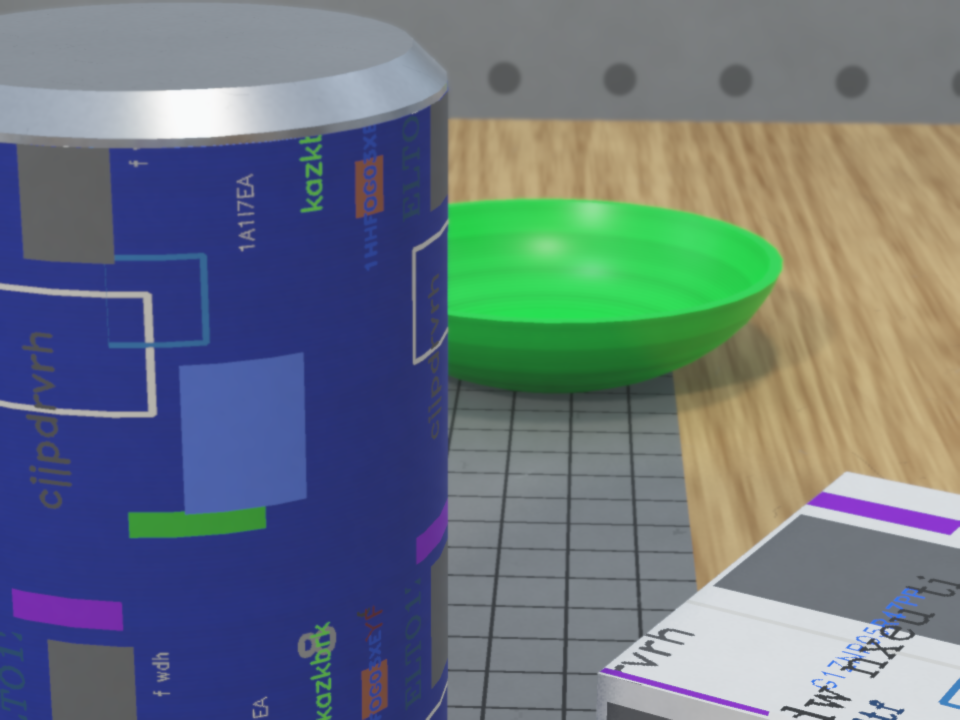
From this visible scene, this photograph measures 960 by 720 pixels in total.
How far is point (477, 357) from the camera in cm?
48.1

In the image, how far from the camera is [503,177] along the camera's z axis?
71.0 cm

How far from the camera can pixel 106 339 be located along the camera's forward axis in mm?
228

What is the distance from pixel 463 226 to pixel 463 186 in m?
0.135

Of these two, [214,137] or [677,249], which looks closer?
[214,137]

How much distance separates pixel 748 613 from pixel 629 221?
249 mm

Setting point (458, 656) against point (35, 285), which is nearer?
point (35, 285)

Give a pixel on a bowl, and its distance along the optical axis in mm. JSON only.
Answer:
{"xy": [594, 281], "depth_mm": 561}

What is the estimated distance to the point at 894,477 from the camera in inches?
18.03

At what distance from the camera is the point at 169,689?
24.1 centimetres

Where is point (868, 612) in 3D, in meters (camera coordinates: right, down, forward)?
(0.058, 0.038, 0.328)

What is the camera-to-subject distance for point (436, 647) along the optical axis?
0.872ft

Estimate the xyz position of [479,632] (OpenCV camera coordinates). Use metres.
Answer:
(0.000, 0.048, 0.385)

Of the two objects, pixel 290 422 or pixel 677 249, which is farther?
pixel 677 249

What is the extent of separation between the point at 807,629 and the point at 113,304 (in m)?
0.137

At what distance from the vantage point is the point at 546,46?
3.117ft

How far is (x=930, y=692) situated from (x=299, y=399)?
114mm

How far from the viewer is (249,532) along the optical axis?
0.237m
